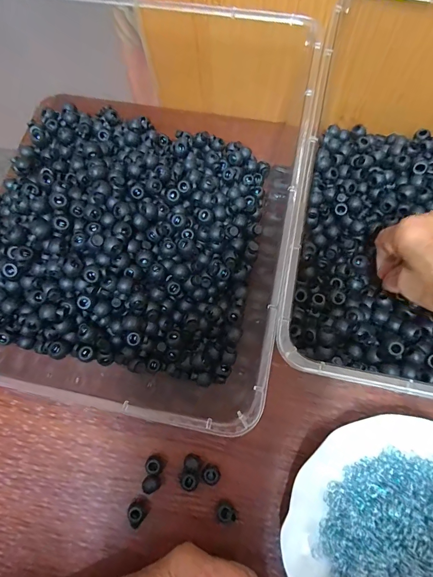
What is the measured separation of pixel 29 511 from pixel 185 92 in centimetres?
45.3

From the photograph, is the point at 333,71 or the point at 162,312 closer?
the point at 162,312

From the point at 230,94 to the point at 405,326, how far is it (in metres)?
0.312

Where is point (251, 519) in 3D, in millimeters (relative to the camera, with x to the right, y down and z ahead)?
(30, 197, 278)

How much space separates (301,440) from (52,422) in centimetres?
23.3

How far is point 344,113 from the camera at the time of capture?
1.203ft

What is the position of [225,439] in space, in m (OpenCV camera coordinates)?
(0.008, 0.140, 0.301)

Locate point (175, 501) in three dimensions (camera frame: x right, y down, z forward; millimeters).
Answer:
(-35, 183, 280)

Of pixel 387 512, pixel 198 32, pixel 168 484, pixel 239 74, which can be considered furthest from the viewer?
pixel 239 74

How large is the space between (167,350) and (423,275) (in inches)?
8.20

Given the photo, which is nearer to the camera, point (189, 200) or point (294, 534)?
point (294, 534)

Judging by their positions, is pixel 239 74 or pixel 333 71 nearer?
pixel 333 71

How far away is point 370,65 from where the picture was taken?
31.2 cm

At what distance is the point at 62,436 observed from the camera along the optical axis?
0.304 metres

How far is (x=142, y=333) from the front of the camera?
0.925 feet

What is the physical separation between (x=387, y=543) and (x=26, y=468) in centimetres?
30.6

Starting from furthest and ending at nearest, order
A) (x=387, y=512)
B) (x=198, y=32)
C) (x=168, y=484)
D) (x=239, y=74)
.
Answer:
(x=239, y=74)
(x=198, y=32)
(x=168, y=484)
(x=387, y=512)

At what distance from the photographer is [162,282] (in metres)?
0.296

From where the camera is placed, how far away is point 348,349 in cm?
26.9

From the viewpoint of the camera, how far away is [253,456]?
0.297m

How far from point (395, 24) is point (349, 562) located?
0.432 m

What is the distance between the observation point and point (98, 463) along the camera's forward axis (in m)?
0.296

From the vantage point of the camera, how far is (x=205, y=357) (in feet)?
0.950
